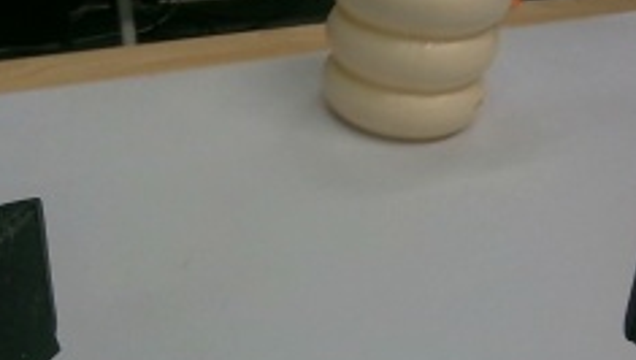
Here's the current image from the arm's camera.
<question>What depth would a depth sensor at the camera report for pixel column 277, row 158? (Unit: mm) Reply in plain English.</question>
<answer>341 millimetres.</answer>
<question>What depth would a depth sensor at the camera report for pixel column 520, row 120? (Unit: mm) Reply in plain English.</question>
<answer>399 millimetres.</answer>
<question>What depth would a depth sensor at the camera report for pixel column 377, row 293? (Unit: mm) Reply in plain English.</question>
<answer>262 millimetres.</answer>
<question>What depth would a depth sensor at the camera report for pixel column 71, row 323? (Unit: mm) Reply in plain English.</question>
<answer>235 millimetres.</answer>
<question>What depth would a depth sensor at the camera report for pixel column 242, row 147? (Unit: mm) Reply in plain English.</question>
<answer>347 millimetres.</answer>
<question>What depth would a depth sensor at the camera report for pixel column 318, row 212? (Unit: mm) Reply in plain English.</question>
<answer>304 millimetres.</answer>
<question>Distance of pixel column 556, row 93 from the lens? (Unit: mm) Reply in plain English.</question>
<answer>434 millimetres or so.</answer>
